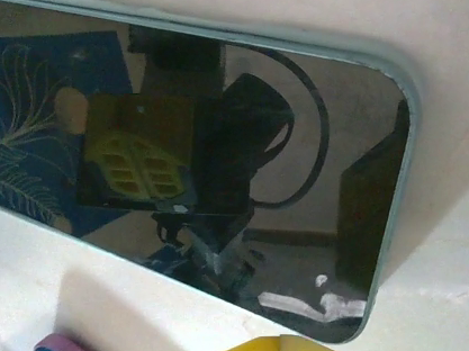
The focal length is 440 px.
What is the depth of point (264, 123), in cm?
10.7
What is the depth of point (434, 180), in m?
0.103
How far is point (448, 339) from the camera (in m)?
0.118
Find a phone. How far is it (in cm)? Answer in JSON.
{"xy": [230, 156], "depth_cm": 11.3}
